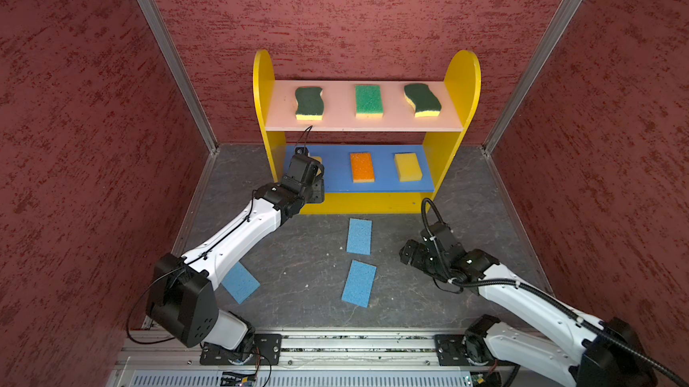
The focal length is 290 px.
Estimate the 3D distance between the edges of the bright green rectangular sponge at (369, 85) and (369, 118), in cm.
11.4
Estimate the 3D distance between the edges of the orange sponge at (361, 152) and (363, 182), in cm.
10.9
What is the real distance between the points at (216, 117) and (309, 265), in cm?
70.4
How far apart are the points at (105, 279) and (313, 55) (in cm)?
84.5
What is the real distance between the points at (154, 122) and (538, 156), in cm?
125.0
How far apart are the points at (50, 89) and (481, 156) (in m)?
1.339
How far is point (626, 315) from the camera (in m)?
0.671
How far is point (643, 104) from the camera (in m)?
0.636
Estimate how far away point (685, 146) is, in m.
0.560
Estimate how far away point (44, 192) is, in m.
0.556
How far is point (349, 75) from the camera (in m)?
1.004
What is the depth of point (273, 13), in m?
0.849
